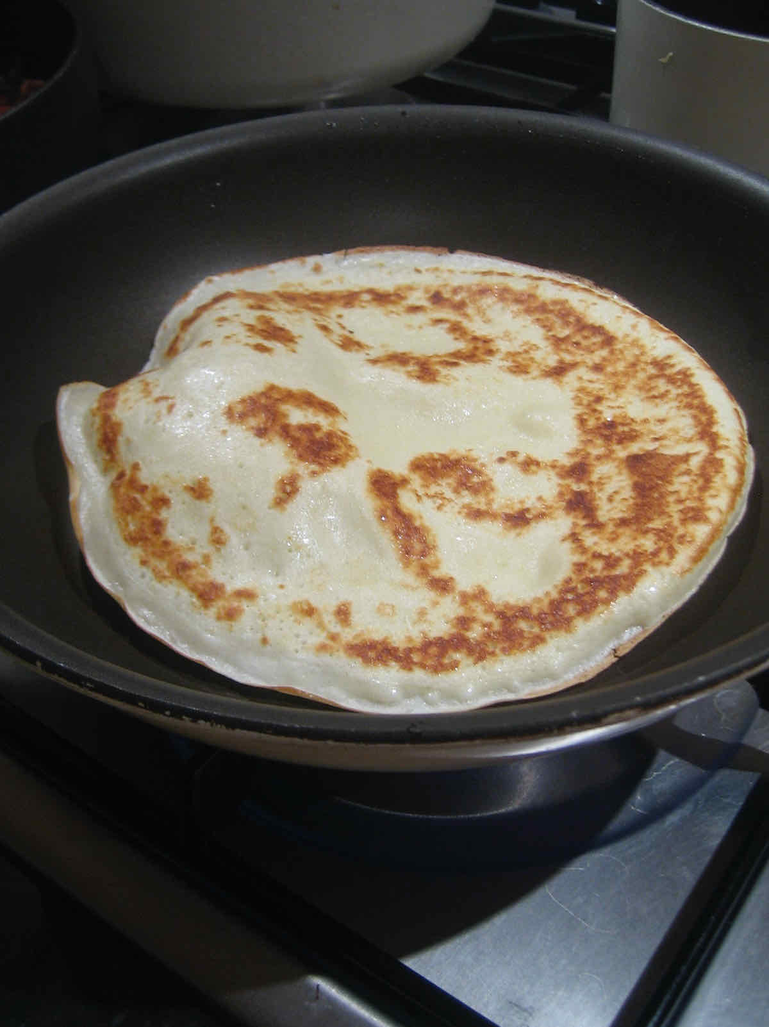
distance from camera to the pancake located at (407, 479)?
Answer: Approx. 40.9 centimetres.
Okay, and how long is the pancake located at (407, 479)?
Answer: Approx. 20.0 centimetres.
